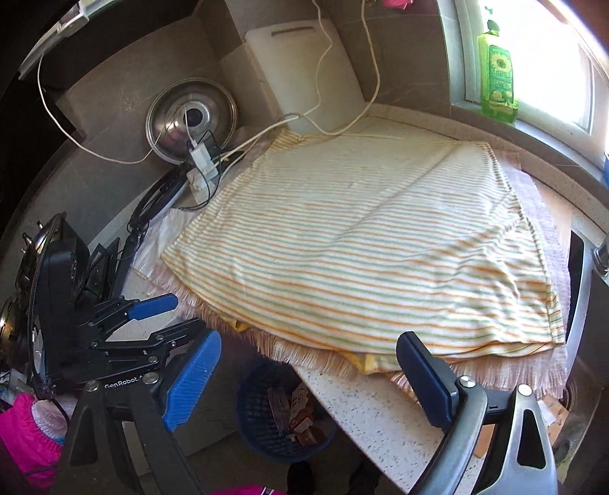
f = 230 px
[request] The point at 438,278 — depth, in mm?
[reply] 213 millimeters
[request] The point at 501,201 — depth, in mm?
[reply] 250 millimeters
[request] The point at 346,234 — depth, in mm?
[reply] 290 millimeters
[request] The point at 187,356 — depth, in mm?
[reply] 84 millimeters
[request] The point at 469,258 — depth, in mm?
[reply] 210 millimeters
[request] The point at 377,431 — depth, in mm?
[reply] 166 millimeters
